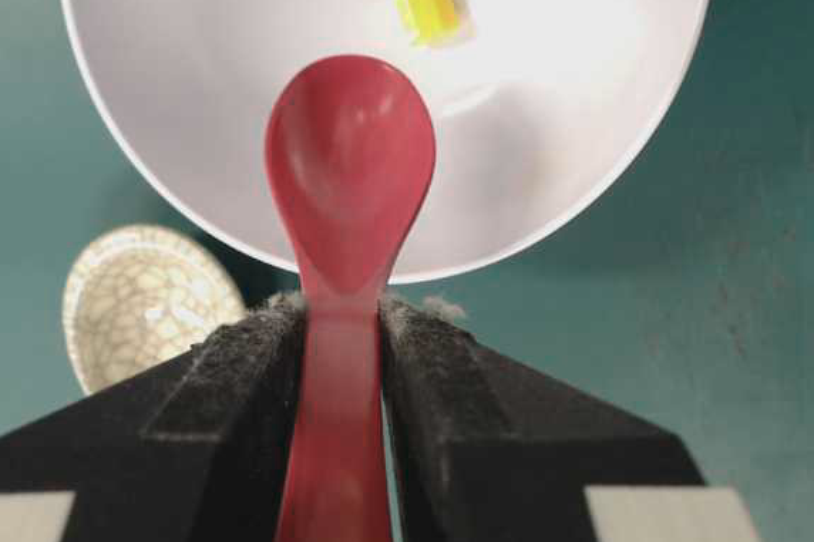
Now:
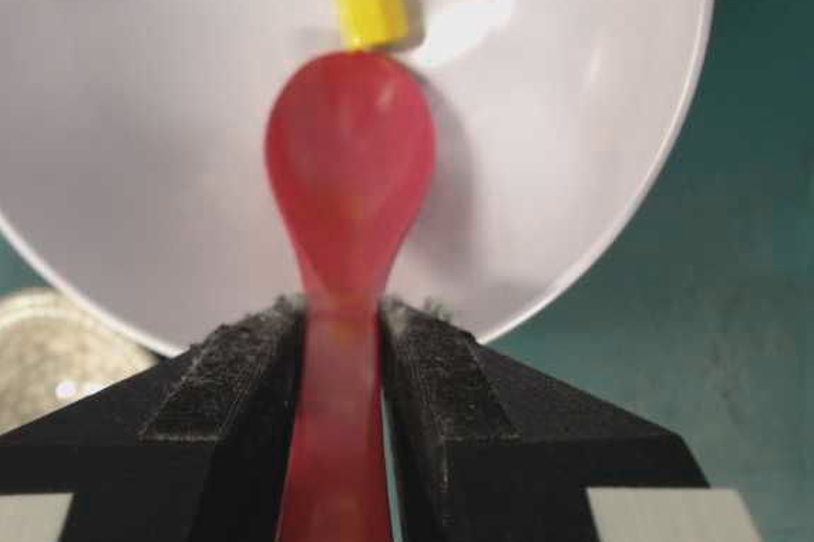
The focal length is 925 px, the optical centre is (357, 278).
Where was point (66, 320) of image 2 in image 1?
[159, 253]
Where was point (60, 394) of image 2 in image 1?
[148, 321]
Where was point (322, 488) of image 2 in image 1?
moved
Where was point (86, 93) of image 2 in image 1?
[189, 52]
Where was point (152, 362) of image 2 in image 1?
[231, 293]
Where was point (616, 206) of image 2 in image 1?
[638, 136]
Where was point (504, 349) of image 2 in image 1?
[537, 290]
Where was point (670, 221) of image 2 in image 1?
[684, 175]
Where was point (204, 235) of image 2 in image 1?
hidden
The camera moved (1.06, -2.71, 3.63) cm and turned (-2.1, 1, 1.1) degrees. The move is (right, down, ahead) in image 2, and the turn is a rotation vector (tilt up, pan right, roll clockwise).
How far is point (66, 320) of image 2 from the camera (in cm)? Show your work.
In image 1: (159, 253)
Lens distortion: small
With the camera's turn undone = (159, 253) rotated by (2.1, -1, -1.1) degrees = (141, 223)
Shift in y = 223 − 320 = -97 px
Pixels from centre = 223 − 278 = -55 px
Depth = (focal length × move down − pixels from centre × move ahead) / shift = (925 × (-2.71) − (-55) × 3.63) / (-97) = (-2506.75 − (-199.65)) / (-97) = -2307.1 / (-97) = 23.8 cm
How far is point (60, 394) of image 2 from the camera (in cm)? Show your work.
In image 1: (148, 321)
Lens distortion: small
With the camera's turn undone = (148, 321) rotated by (2.1, -1, -1.1) degrees = (132, 291)
Shift in y = 291 − 394 = -103 px
Pixels from centre = 291 − 278 = 13 px
Depth = (focal length × move down − pixels from centre × move ahead) / shift = (925 × (-2.71) − 13 × 3.63) / (-103) = (-2506.75 − 47.19) / (-103) = -2553.94 / (-103) = 24.8 cm
